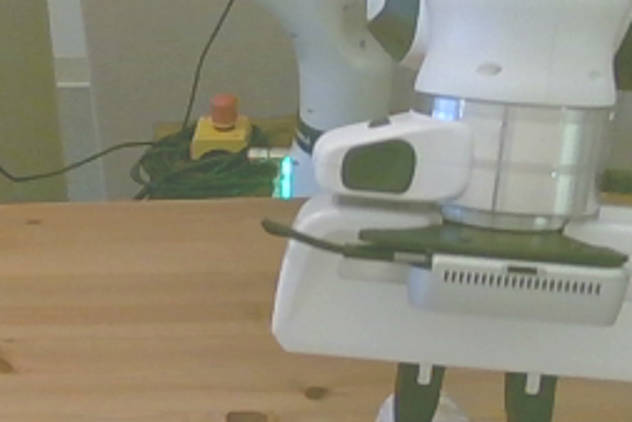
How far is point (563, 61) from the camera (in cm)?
39.7
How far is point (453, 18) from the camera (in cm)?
41.2
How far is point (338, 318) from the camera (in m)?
0.458
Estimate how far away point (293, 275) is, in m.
0.452
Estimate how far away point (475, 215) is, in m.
0.428
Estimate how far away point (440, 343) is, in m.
0.455
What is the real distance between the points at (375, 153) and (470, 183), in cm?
4.2
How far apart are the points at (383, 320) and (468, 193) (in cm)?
7.5
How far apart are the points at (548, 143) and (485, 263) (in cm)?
6.7
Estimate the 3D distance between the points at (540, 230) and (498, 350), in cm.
6.0
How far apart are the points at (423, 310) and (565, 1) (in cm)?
14.7
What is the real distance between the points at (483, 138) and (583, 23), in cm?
5.9
